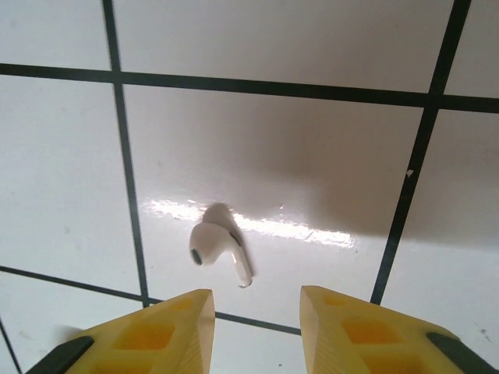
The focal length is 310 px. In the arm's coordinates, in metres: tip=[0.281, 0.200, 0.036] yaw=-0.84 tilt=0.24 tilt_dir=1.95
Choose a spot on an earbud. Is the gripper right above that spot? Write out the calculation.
Earbud: at (212, 239)
Going straight down, the gripper lands at: (271, 251)
Offset right in the picture ≈ -0.022 m
Offset up in the picture ≈ 0.006 m
Picture right, in the arm's axes = (cos(yaw), sin(yaw)) = (cos(-0.84), sin(-0.84)) = (0.667, -0.745)
Picture up, in the arm's axes = (-sin(yaw), cos(yaw)) = (0.745, 0.667)
Move = offset right × picture right + offset up × picture up = -0.022 × (0.667, -0.745) + 0.006 × (0.745, 0.667) = (-0.010, 0.020) m
Target = tip + move = (0.281, 0.200) + (-0.010, 0.020) = (0.271, 0.220) m
Distance to move = √((-0.010)² + 0.020²) = 0.022 m
Lined up (within 0.02 m)? 0.022 ≥ 0.02, so no
